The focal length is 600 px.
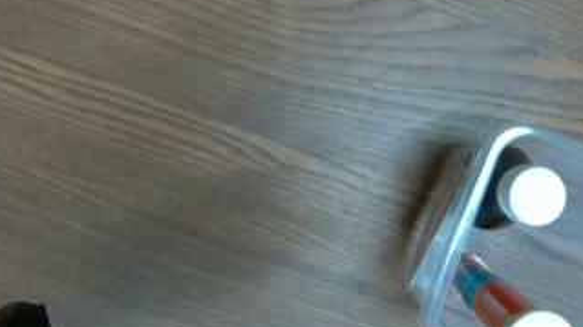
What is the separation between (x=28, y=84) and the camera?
0.394 meters

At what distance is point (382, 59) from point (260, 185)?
0.390 feet

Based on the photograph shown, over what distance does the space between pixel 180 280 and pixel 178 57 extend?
0.483ft

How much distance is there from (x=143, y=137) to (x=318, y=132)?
0.380ft

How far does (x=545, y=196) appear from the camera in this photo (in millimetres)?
289

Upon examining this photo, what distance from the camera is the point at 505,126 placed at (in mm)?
405

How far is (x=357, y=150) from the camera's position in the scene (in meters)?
0.402

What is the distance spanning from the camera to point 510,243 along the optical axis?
40.8 centimetres

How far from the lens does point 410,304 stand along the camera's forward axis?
0.410m

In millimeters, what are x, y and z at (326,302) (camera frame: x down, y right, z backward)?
(93, 24, -406)

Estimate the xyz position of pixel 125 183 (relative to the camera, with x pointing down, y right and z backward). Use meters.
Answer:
(0.013, -0.108, -0.399)

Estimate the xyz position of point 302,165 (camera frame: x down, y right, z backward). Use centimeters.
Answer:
(0.1, 0.8, -40.2)

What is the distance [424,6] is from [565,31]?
0.103 m

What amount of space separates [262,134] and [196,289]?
0.112m

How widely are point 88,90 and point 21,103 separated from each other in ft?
0.143

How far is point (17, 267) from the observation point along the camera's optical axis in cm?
39.9

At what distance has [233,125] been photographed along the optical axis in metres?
0.399

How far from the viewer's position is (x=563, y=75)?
404 mm
